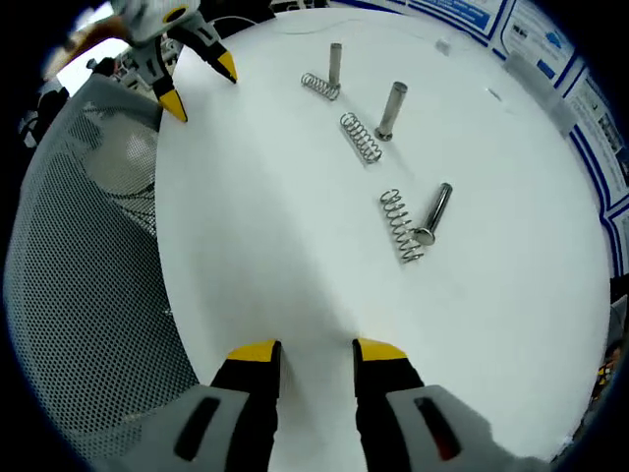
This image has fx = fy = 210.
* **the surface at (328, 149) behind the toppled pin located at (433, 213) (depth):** 27 millimeters.
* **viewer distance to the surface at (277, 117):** 173 millimeters.
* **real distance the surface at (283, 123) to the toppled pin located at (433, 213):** 153 millimeters.
